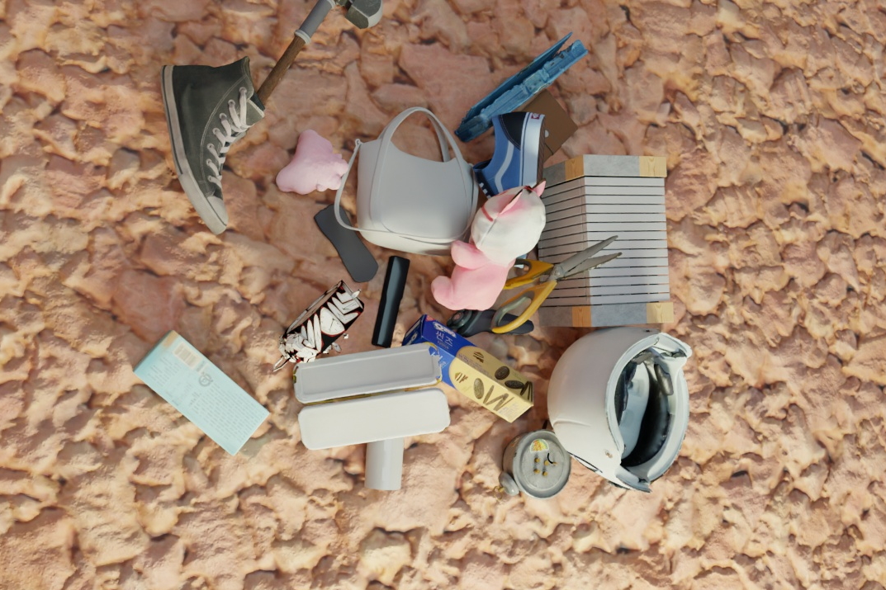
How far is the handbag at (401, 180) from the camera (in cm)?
110.8
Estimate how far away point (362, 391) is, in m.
1.027
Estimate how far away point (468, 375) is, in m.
1.088
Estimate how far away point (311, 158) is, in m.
1.051
